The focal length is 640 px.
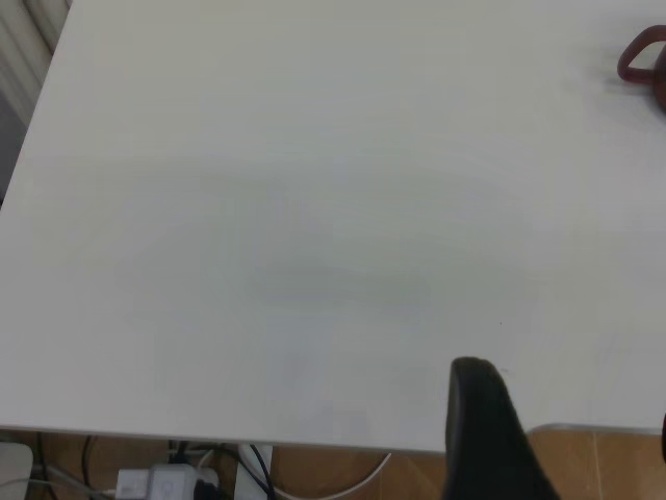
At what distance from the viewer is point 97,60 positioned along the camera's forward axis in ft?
1.970

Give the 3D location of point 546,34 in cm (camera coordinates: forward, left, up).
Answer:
(60.9, -19.6, 21.1)

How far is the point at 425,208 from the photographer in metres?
0.529

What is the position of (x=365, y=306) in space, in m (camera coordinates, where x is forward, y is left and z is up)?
(0.493, -0.020, -0.038)

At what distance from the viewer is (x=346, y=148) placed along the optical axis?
55.6cm

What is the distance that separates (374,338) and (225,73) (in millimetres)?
288

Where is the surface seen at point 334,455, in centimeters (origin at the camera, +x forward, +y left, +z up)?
(115.3, 1.0, -35.7)

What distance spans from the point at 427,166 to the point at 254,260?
0.169 meters

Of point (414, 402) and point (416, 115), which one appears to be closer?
point (414, 402)

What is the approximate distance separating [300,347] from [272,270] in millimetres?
68

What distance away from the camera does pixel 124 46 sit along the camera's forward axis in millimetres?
607

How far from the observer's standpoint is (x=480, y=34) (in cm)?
60.9

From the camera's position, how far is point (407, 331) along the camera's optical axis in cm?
48.4

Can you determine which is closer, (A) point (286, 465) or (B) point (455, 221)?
(B) point (455, 221)

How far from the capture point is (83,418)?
45.9 cm

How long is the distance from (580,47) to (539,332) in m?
0.290

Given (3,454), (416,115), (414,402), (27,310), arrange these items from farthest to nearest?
(3,454)
(416,115)
(27,310)
(414,402)

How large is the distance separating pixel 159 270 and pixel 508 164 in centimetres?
30.3

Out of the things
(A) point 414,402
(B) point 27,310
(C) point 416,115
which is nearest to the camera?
(A) point 414,402

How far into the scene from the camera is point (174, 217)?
20.81 inches

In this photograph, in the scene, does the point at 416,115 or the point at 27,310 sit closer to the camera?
the point at 27,310

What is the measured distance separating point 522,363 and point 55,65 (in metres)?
0.492

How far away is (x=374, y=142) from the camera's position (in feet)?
1.833
